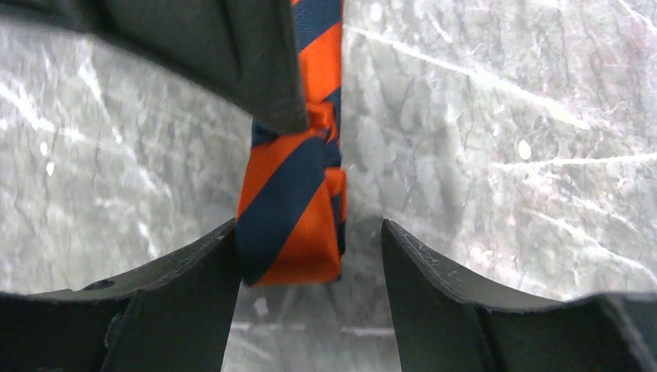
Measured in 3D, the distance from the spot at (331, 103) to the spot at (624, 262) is 15.2 cm.
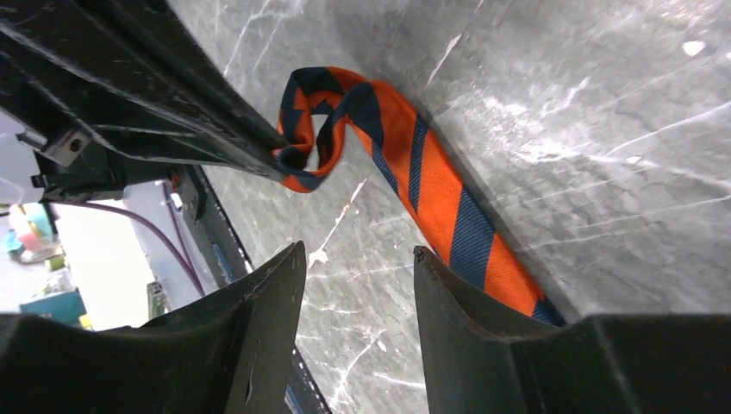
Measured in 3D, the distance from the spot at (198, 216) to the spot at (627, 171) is 47.1 cm.
